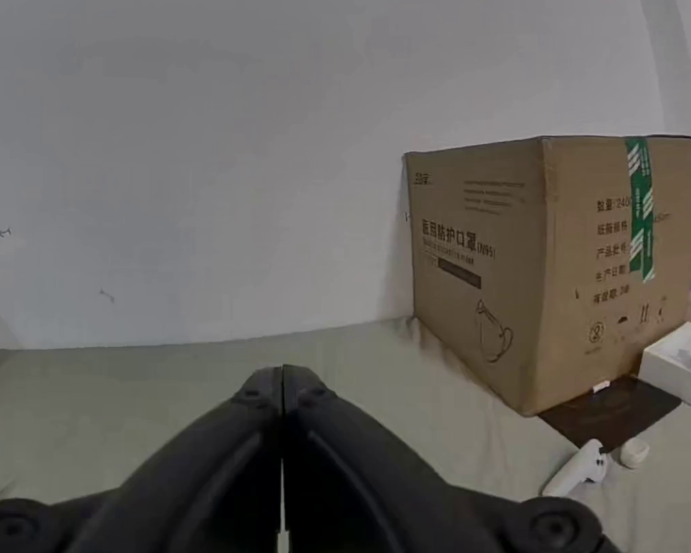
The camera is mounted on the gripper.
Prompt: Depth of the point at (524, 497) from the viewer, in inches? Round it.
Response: 19 in

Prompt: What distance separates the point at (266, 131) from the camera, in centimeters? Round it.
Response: 100 cm

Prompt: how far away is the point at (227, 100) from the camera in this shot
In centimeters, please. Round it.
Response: 95 cm

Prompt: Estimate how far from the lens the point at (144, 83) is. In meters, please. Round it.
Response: 0.88 m

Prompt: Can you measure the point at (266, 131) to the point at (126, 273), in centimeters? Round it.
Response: 58 cm

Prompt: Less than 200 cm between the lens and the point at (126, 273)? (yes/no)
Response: yes

